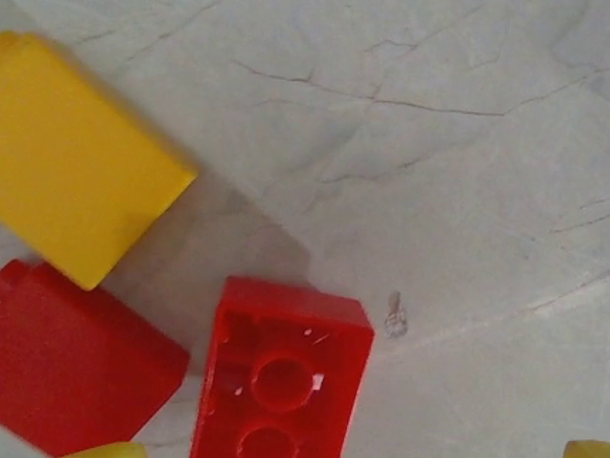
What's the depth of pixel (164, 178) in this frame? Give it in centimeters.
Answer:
11.0 cm
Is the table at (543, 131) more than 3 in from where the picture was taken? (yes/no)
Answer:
yes
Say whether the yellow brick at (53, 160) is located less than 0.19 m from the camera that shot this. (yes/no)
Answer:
yes
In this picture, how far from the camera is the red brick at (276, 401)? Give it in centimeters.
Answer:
11.4 cm
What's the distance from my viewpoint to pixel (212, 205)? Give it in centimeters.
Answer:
12.7 cm
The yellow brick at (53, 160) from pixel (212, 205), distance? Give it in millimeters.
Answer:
33 mm
